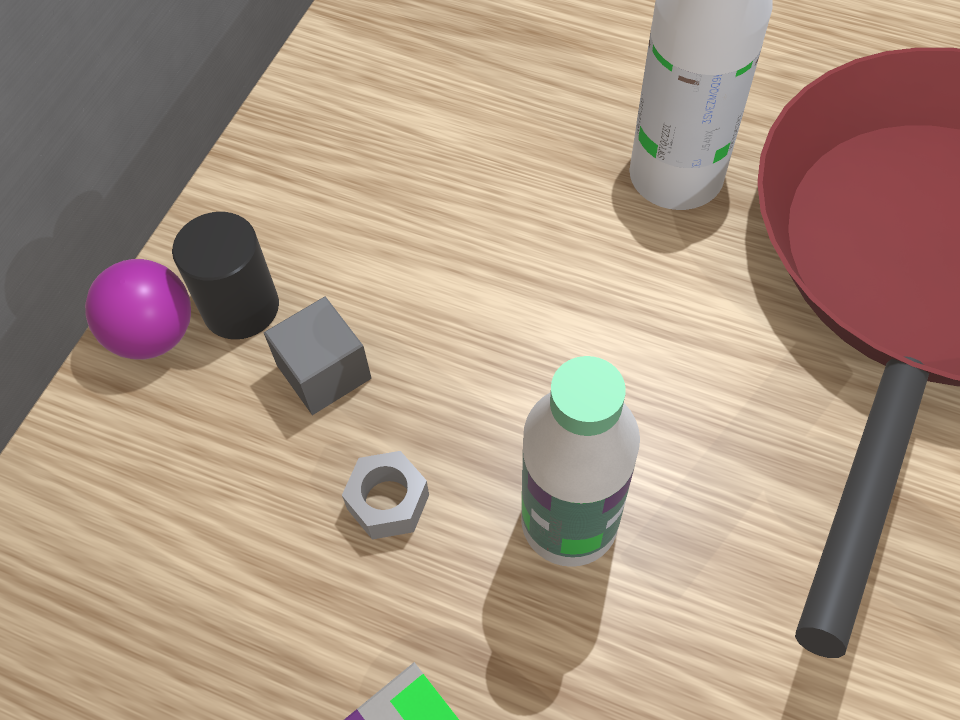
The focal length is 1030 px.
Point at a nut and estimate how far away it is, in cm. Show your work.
Pixel: (380, 473)
Opposite edges: (345, 502), (427, 487)
Apparent size = √((427 - 345)² + (502 - 487)²) = 83 px
Real size ≈ 4.3 cm
Depth = focal length × real size / apparent size = 1030 × 4.3 / 83 = 53.4 cm
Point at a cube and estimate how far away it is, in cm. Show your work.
Pixel: (318, 355)
Opposite edges: (294, 314), (344, 394)
Apparent size = √((344 - 294)² + (394 - 314)²) = 94 px
Real size ≈ 5.3 cm
Depth = focal length × real size / apparent size = 1030 × 5.3 / 94 = 58.1 cm
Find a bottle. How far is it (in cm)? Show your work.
Pixel: (578, 463)
Opposite edges: (523, 447), (632, 474)
Apparent size = √((632 - 523)² + (474 - 447)²) = 112 px
Real size ≈ 4.8 cm
Depth = focal length × real size / apparent size = 1030 × 4.8 / 112 = 44.1 cm
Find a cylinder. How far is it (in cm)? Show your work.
Pixel: (226, 274)
Opposite edges: (199, 216), (257, 333)
Apparent size = √((257 - 199)² + (333 - 216)²) = 131 px
Real size ≈ 7.5 cm
Depth = focal length × real size / apparent size = 1030 × 7.5 / 131 = 59.0 cm
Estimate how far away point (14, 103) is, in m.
0.625
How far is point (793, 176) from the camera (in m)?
0.638
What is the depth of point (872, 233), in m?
0.625
